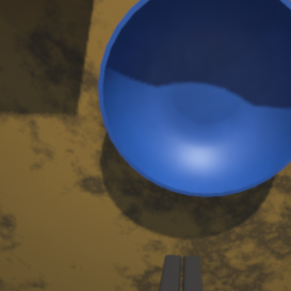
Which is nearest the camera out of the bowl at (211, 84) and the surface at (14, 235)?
bowl at (211, 84)
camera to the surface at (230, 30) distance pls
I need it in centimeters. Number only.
19.7
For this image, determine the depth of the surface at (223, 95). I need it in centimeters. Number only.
22.0
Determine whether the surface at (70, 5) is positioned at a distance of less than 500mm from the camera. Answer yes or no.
Yes
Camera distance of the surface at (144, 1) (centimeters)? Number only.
16.6
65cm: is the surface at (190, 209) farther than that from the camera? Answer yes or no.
No
